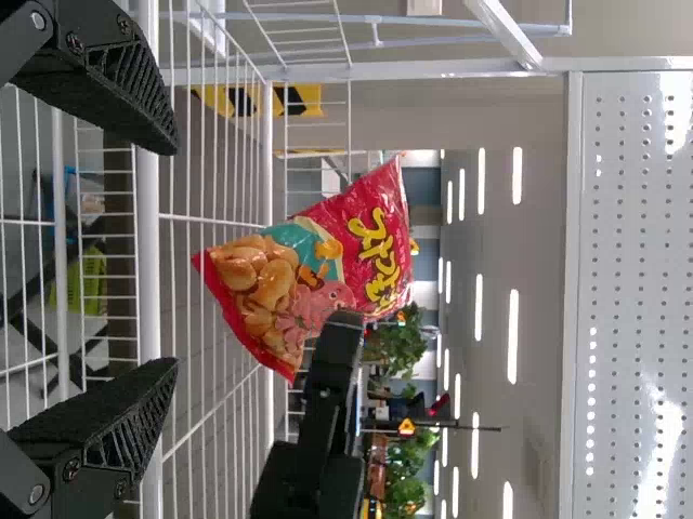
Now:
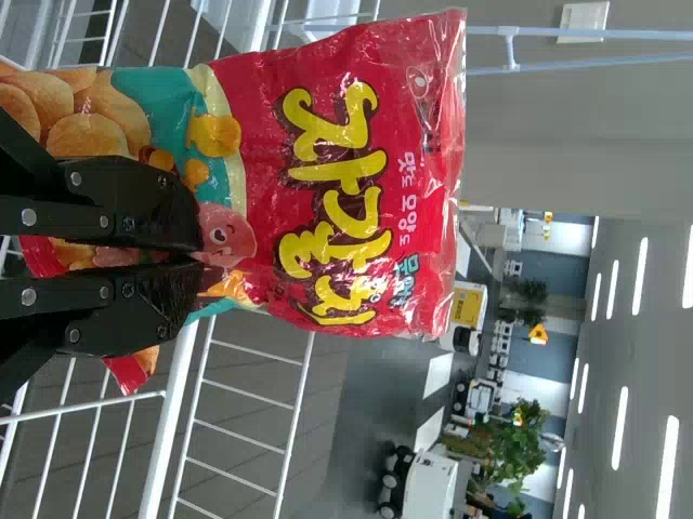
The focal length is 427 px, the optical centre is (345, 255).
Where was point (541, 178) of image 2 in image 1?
[406, 127]
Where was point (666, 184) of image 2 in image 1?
[495, 124]
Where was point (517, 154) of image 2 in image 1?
[386, 112]
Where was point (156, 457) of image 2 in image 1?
[267, 396]
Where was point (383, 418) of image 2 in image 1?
hidden
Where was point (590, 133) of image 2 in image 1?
[441, 94]
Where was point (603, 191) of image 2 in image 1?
[452, 132]
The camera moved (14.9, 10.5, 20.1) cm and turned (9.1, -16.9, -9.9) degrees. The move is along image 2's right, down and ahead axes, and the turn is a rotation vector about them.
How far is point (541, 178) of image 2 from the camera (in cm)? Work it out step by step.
Same point in image 1: (406, 127)
Lens distortion: small
Corrected for the turn = (406, 127) rotated by (-9.1, 16.9, 9.9) degrees = (557, 214)
Disparity in y = 214 - 178 = 36 px
Pixels from centre = 214 - 255 = -41 px
Depth = (focal length * move down - pixels from centre * move ahead) / disparity = (427 * 10.5 - (-41) * 20.1) / 36 = (4483.5 - (-824.1)) / 36 = 5307.6 / 36 = 147.4 cm
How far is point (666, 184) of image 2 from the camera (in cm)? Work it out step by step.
Same point in image 1: (495, 124)
Lens distortion: small
Corrected for the turn = (495, 124) rotated by (-9.1, 16.9, 9.9) degrees = (668, 222)
Disparity in y = 222 - 184 = 38 px
Pixels from centre = 222 - 255 = -33 px
Depth = (focal length * move down - pixels from centre * move ahead) / disparity = (427 * 10.5 - (-33) * 20.1) / 38 = (4483.5 - (-663.3)) / 38 = 5146.8 / 38 = 135.4 cm
